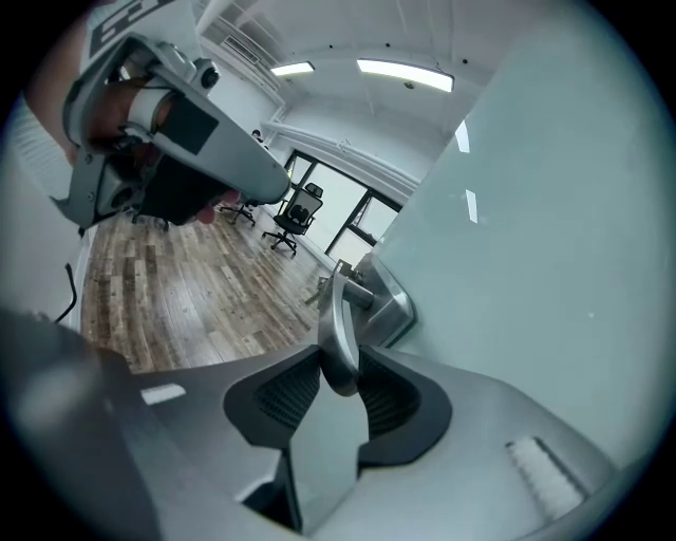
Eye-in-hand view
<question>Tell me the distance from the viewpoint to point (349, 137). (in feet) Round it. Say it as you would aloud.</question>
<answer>nine feet</answer>
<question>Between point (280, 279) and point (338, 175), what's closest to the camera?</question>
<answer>point (280, 279)</answer>
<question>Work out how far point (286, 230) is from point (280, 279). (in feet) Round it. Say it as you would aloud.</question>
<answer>three feet</answer>
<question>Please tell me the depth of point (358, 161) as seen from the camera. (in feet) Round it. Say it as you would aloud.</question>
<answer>eight feet</answer>
